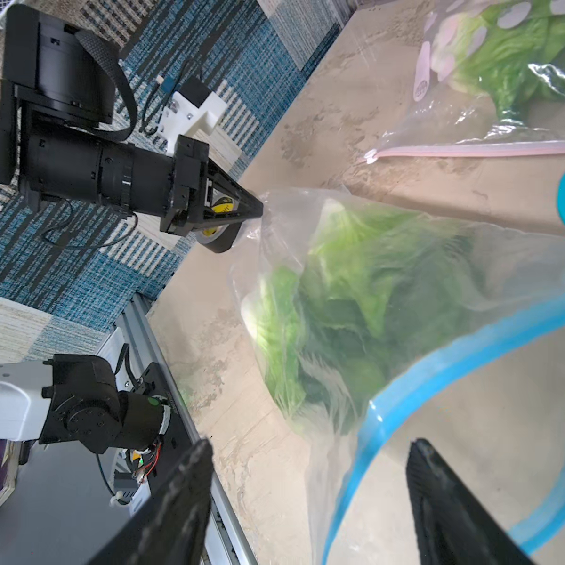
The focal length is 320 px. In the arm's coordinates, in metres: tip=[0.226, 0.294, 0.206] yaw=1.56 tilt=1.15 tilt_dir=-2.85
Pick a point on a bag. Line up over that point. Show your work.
Bag: pixel (519, 75)
Going straight down, the gripper lands at: (464, 490)
Gap right in the image: about 0.132 m
Gap up in the image: about 0.279 m
Image right, in the arm's axes = (cos(yaw), sin(yaw)) = (cos(1.56), sin(1.56)) = (0.011, 1.000)
Image up, in the arm's axes = (-sin(yaw), cos(yaw)) = (-1.000, 0.011)
Move = gap right * image right + gap up * image up = 0.132 * (0.011, 1.000) + 0.279 * (-1.000, 0.011) = (-0.278, 0.135) m
Target = tip + move = (0.226, 0.294) + (-0.278, 0.135) = (-0.052, 0.429) m
Distance to move = sqrt((-0.278)^2 + 0.135^2) = 0.309 m
Lined up before moving (within 0.02 m)? 0.309 >= 0.02, so no
